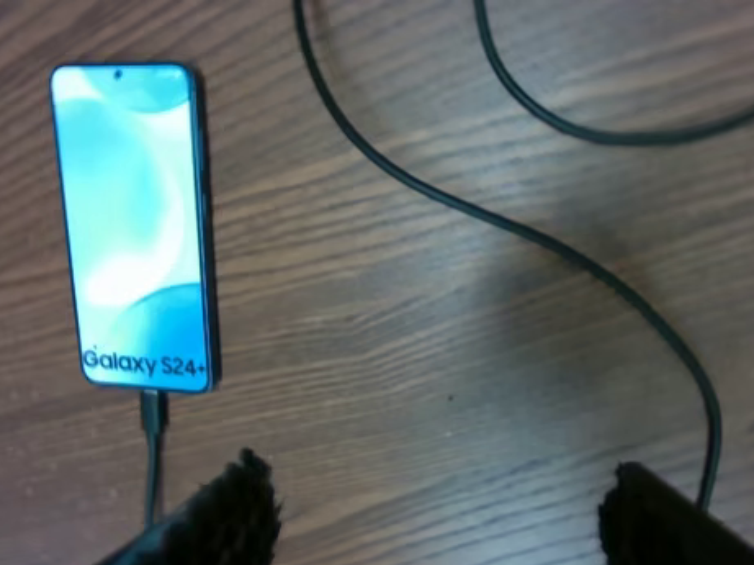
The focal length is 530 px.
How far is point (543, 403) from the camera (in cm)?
24.8
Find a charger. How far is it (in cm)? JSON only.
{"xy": [607, 277], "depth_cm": 22.9}
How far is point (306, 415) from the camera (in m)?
0.268
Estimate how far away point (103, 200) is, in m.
0.254
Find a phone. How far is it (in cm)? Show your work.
Position in the image: (133, 226)
Edges: (123, 63), (146, 387)
Size in the image = sqrt((146 - 123)**2 + (387 - 63)**2) = 325 px
True size ~ 15.5 cm
Distance from the camera = focal length * true size / size in the image = 530 * 15.5 / 325 = 25.3 cm
